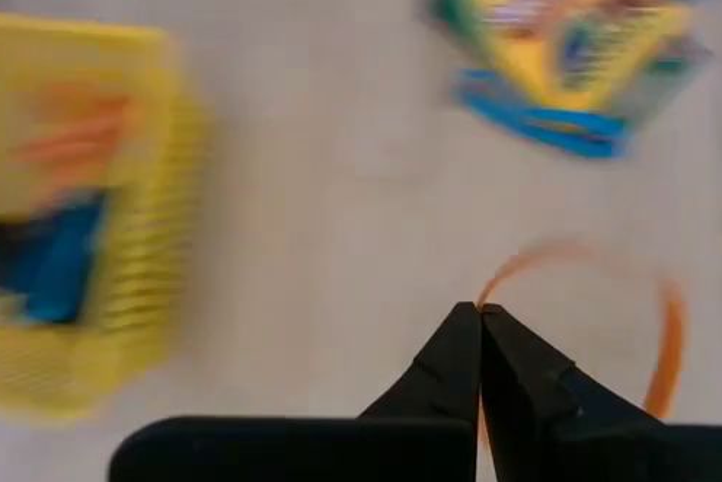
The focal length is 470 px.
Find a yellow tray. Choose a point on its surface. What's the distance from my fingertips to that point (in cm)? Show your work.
Where the fingertips would meet: pixel (473, 324), depth: about 11.0 cm
Yellow tray: pixel (44, 370), depth: about 19.7 cm
Ahead = object depth - fingertip depth = 19.7 - 11.0 = 8.7 cm
Right of the fingertips: about -17.3 cm
Down from the fingertips: about 3.5 cm
Distance = sqrt(ahead^2 + right^2 + down^2) = sqrt(8.7^2 + (-17.3)^2 + 3.5^2) = 19.7 cm
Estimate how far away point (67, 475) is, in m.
0.223
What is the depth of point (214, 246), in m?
0.228
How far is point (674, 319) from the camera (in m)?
0.205
